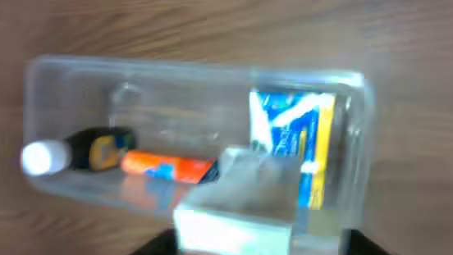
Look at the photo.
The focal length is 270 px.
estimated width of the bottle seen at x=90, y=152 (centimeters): 4.0
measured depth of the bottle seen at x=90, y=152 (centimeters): 28.0
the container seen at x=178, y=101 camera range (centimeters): 33.1
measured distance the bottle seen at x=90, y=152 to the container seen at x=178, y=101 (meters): 0.113
